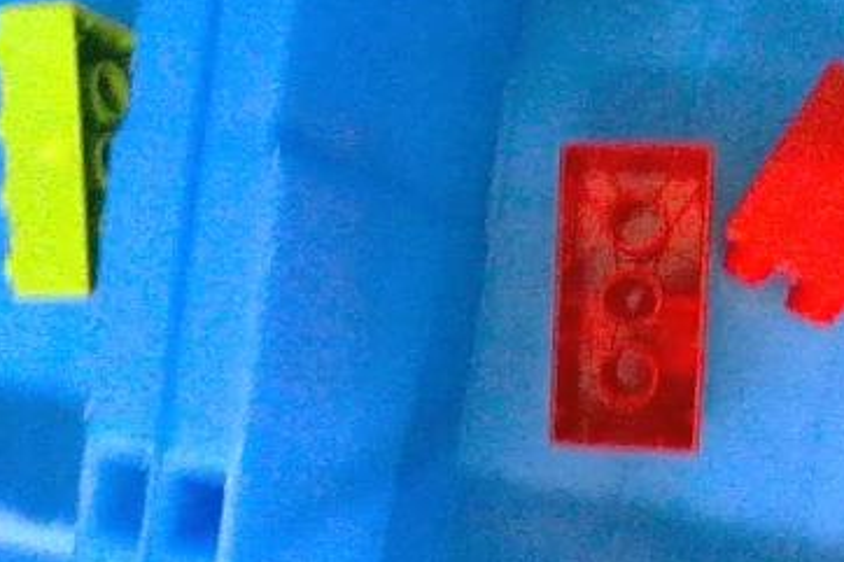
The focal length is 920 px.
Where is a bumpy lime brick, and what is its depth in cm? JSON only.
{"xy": [52, 155], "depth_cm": 19.9}
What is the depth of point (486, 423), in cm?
22.1
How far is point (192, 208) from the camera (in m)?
0.113
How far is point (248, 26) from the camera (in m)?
0.110
